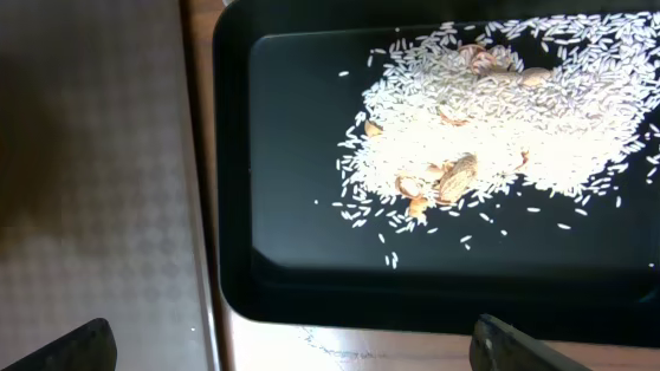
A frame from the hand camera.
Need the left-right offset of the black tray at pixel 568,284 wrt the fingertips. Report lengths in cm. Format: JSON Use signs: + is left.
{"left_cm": -17.3}
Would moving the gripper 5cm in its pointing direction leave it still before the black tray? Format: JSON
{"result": true}
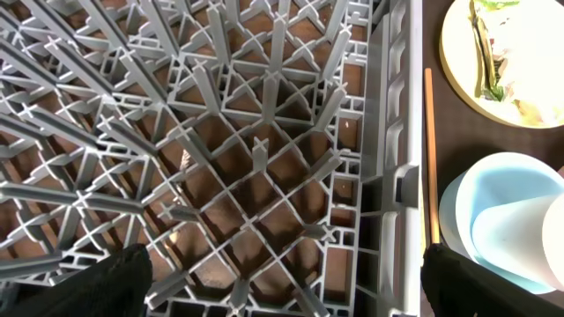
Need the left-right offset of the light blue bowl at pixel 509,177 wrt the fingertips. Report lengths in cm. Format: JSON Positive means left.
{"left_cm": -21.6}
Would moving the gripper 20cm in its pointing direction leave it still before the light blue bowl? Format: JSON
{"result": false}
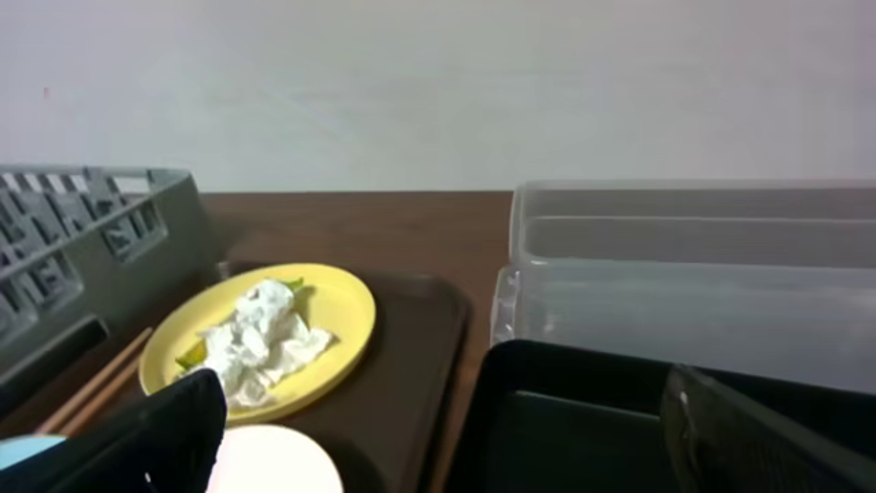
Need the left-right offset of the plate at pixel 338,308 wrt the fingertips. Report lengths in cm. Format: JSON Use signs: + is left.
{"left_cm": 8.7}
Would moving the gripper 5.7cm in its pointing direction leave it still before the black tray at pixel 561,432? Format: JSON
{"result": true}
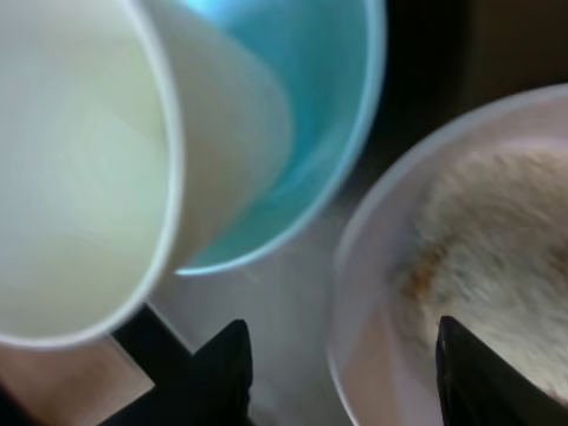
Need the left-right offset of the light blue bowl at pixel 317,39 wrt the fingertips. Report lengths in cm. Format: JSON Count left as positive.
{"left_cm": 0.7}
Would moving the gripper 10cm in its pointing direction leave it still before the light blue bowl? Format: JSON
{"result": false}
